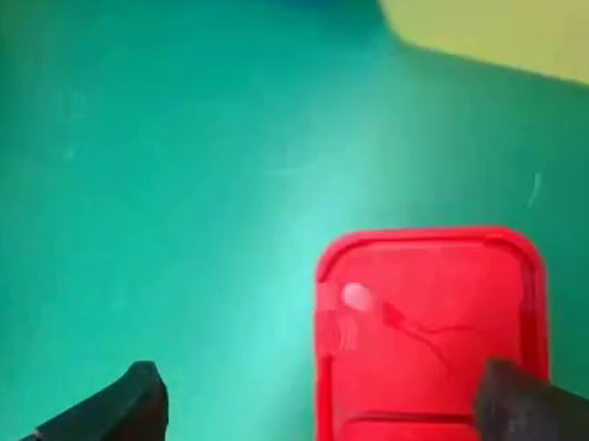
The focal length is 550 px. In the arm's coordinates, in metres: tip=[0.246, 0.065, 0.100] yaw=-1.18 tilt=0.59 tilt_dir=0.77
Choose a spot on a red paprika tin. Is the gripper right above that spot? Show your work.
Red paprika tin: at (433, 383)
Going straight down, the gripper lands at: (326, 391)
Error right in the image: about 0.022 m
Error up in the image: about 0.001 m
Image right, in the arm's axes = (cos(yaw), sin(yaw)) = (cos(-1.18), sin(-1.18)) = (0.381, -0.925)
Image up, in the arm's axes = (-sin(yaw), cos(yaw)) = (0.925, 0.381)
Move = error right * image right + error up * image up = 0.022 * (0.381, -0.925) + 0.001 * (0.925, 0.381) = (0.009, -0.020) m
New position = tip + move = (0.246, 0.065) + (0.009, -0.020) = (0.255, 0.045) m
Length of the move = sqrt(0.009^2 + (-0.020)^2) = 0.022 m
Lined up (within 0.02 m)? 0.022 >= 0.02, so no
